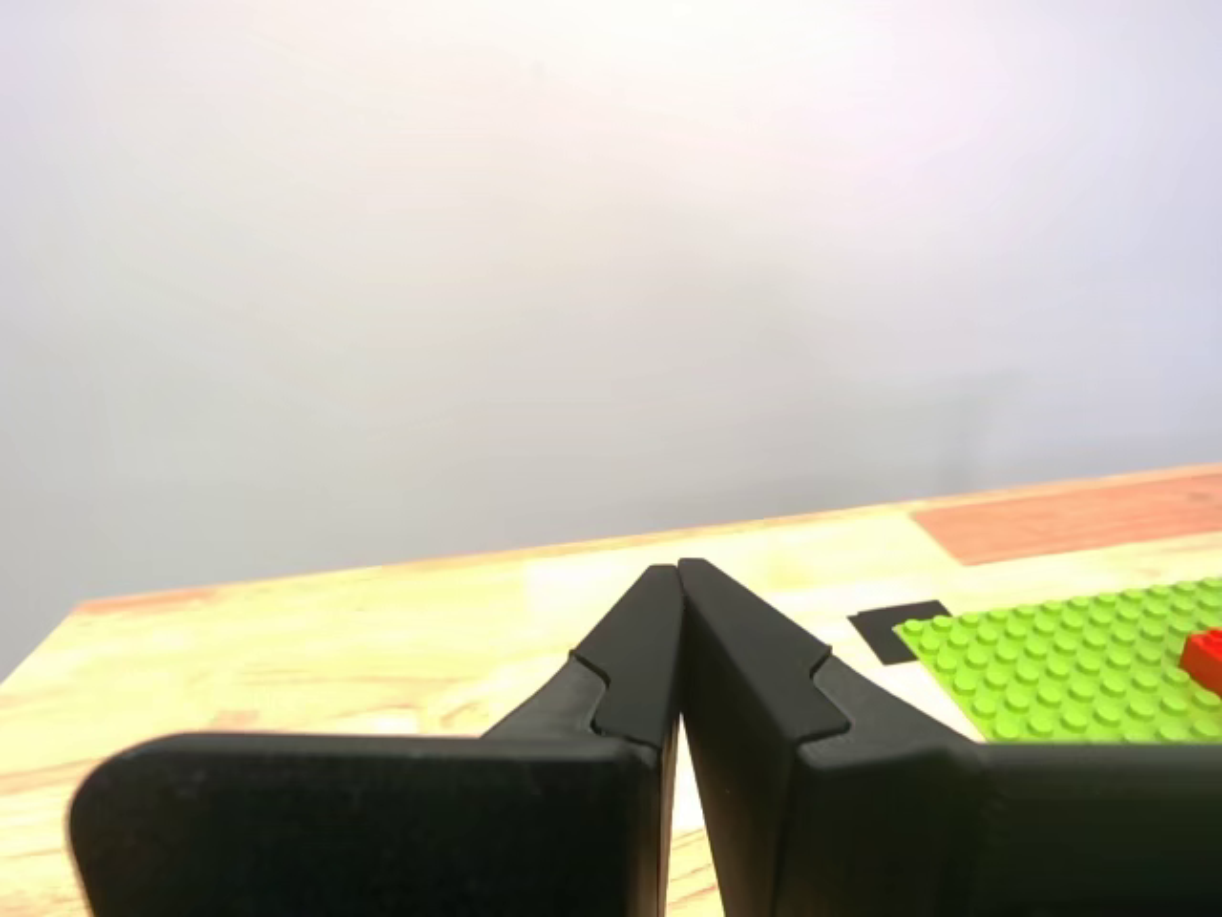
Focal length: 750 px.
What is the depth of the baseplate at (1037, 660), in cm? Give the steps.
Physical size: about 12.3 cm
Edges: (919, 660), (1179, 660)
Size in the image = 1179 - 919 = 260 px
Distance from the camera = focal length * physical size / size in the image = 750 * 12.3 / 260 = 35.5 cm
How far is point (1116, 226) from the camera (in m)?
1.038
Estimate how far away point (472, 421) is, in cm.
101.0
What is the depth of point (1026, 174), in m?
0.997
